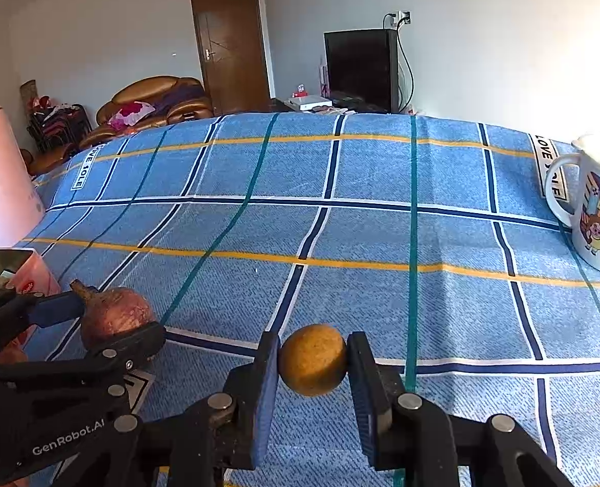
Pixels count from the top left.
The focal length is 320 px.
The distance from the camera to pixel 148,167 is 14.1in.
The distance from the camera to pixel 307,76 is 108.7in.
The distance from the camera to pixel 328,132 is 12.4in.
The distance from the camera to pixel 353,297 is 7.5in.
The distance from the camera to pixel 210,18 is 128.0in.
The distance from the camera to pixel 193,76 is 141.2in.
